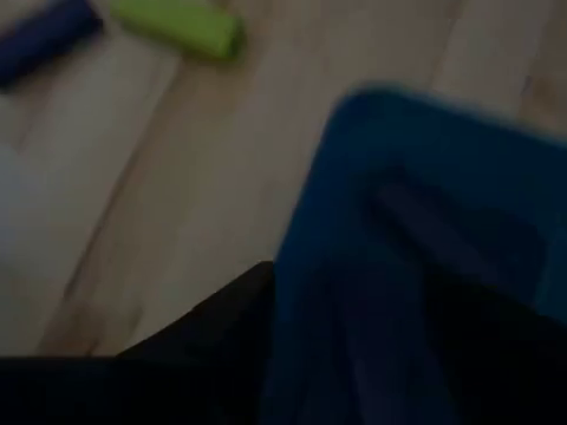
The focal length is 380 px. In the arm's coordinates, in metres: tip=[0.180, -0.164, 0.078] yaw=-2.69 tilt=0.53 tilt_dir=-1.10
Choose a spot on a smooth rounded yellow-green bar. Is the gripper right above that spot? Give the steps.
Smooth rounded yellow-green bar: at (186, 23)
Where the gripper would land: (335, 285)
Error right in the image ≈ -0.080 m
Error up in the image ≈ 0.139 m
Image right, in the arm's axes = (cos(yaw), sin(yaw)) = (cos(-2.69), sin(-2.69)) = (-0.900, -0.436)
Image up, in the arm's axes = (-sin(yaw), cos(yaw)) = (0.436, -0.900)
Move = error right × image right + error up × image up = -0.080 × (-0.900, -0.436) + 0.139 × (0.436, -0.900) = (0.133, -0.090) m
Target = tip + move = (0.180, -0.164) + (0.133, -0.090) = (0.313, -0.254) m
Length of the move = √(0.133² + (-0.090)²) = 0.161 m
Lined up (within 0.02 m)? 0.161 ≥ 0.02, so no
